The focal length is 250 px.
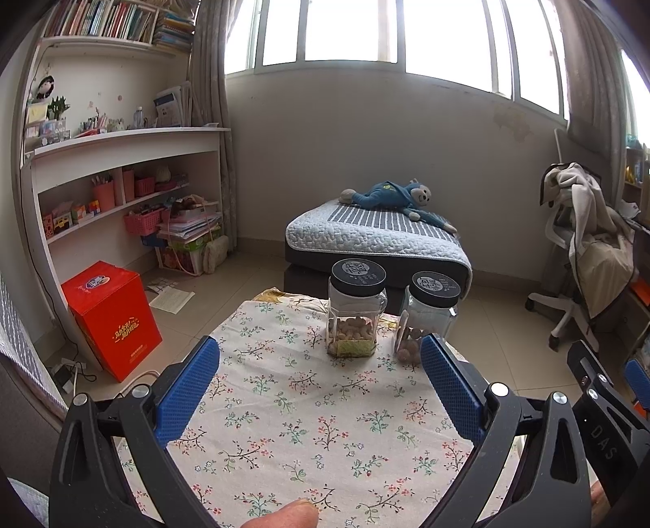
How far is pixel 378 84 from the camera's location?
0.95 m

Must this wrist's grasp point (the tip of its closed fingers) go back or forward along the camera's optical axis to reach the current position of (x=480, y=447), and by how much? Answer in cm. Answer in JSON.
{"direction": "back", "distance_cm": 8.7}

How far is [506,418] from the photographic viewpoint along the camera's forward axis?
5.0 centimetres

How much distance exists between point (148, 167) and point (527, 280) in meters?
2.23

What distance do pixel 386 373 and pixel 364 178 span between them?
99.7 centimetres

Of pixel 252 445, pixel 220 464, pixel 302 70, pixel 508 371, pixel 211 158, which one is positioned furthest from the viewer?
pixel 211 158

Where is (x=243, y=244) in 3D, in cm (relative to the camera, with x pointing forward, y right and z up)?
(147.1, -46.7, 14.9)

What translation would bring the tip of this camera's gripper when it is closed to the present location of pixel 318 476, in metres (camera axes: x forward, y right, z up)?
(0.118, -0.002, -0.241)

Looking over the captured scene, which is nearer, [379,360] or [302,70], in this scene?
[379,360]

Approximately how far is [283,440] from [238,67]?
1.67m

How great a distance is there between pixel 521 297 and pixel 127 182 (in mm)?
2146

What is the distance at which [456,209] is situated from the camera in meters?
1.12

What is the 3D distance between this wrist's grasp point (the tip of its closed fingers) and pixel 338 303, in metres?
0.27

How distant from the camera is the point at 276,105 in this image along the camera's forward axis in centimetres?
110.0

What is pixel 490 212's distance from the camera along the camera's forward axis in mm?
1073

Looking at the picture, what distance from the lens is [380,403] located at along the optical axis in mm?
360

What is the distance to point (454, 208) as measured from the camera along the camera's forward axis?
1125 mm

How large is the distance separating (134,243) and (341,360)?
1297 mm

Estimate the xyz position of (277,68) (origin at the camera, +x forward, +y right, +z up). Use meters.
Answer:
(1.000, -0.227, 1.060)

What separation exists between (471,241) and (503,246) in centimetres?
21.8

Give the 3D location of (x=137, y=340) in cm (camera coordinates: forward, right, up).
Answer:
(66.0, -61.6, -24.3)

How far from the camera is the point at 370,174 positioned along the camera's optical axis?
1.16 m

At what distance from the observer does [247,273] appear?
126.2 centimetres

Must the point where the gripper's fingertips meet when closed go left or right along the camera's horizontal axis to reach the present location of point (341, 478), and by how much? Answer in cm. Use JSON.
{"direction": "right", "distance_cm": 2.9}

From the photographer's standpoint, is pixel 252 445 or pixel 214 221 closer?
pixel 252 445

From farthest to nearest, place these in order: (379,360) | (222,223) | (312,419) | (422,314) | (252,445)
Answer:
(222,223) → (379,360) → (422,314) → (312,419) → (252,445)

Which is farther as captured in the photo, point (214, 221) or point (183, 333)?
point (214, 221)
